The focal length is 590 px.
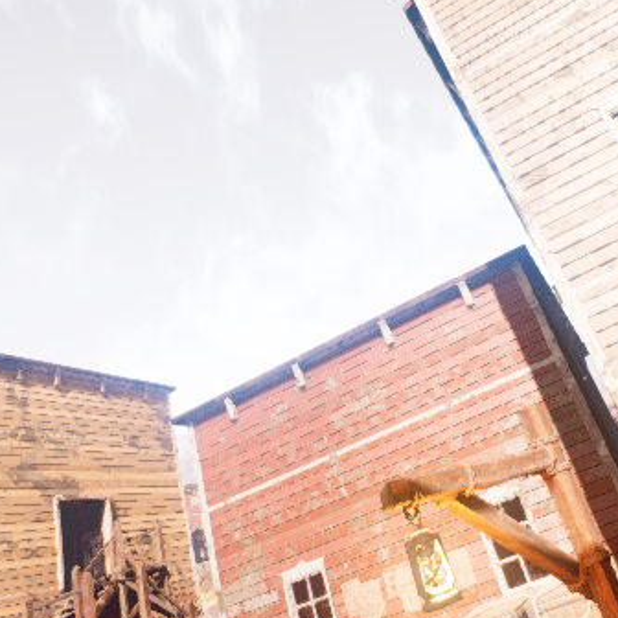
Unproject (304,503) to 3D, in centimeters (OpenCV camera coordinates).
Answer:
(2, 377, 1178)

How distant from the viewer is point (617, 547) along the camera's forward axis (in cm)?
865

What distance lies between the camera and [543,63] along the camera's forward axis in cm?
821

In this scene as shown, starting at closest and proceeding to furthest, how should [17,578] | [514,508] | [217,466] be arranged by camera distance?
[217,466]
[17,578]
[514,508]

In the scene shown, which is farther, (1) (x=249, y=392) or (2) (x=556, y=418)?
(1) (x=249, y=392)

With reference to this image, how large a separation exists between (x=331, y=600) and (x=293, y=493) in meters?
2.06

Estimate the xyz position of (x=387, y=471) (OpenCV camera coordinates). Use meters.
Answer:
(1.54, 3.03, 11.02)

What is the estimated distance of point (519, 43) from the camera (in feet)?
27.9

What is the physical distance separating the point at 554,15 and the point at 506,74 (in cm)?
115

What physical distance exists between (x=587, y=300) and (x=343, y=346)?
589 centimetres

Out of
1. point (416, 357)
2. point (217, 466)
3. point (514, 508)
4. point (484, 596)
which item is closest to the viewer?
point (484, 596)

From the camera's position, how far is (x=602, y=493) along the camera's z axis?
8.93 meters

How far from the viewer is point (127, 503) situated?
62.6ft

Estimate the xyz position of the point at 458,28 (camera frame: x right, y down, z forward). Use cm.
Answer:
(249, -460, 920)

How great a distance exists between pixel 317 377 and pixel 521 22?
761 centimetres

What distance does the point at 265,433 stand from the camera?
1268 centimetres

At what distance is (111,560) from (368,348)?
10484 millimetres

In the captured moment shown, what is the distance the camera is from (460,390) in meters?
10.6

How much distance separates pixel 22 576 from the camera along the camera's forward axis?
51.2ft

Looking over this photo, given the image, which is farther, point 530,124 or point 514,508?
point 514,508

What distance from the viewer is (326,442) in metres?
11.9

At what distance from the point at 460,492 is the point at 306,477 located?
845cm

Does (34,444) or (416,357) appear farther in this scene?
(34,444)
